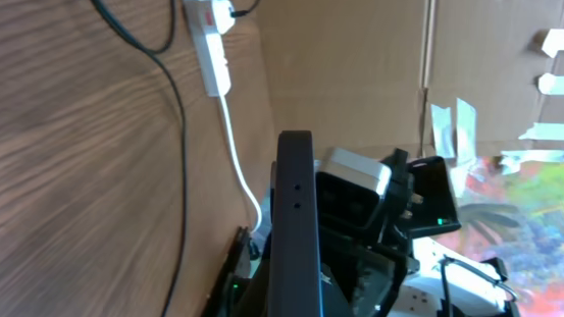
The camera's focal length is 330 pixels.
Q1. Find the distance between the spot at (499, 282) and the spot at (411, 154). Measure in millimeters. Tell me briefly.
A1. Roughly 597 mm.

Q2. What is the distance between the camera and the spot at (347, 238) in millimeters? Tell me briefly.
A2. Maybe 230 mm.

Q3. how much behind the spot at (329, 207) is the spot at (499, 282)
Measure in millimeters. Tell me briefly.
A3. Around 204 mm, I think.

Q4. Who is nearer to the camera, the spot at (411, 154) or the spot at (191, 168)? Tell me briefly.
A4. Looks like the spot at (191, 168).

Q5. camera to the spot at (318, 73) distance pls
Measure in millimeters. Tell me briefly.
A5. Roughly 916 mm from the viewpoint.

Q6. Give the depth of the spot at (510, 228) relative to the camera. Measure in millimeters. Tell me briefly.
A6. Maybe 1053 mm.

